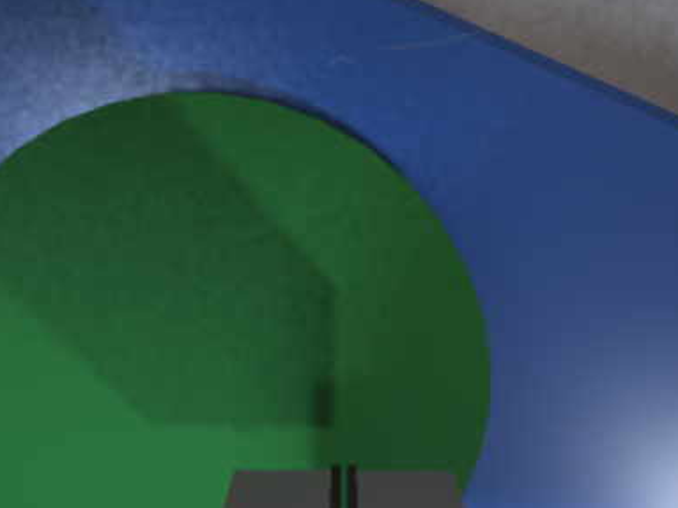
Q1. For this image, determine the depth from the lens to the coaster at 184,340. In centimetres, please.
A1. 12.2

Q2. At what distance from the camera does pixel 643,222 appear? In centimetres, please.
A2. 12.0

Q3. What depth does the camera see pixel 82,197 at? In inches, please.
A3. 4.6

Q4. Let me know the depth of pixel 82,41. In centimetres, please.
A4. 11.6

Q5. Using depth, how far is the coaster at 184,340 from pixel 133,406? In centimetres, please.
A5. 1.4

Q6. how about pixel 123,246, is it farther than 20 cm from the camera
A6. nope

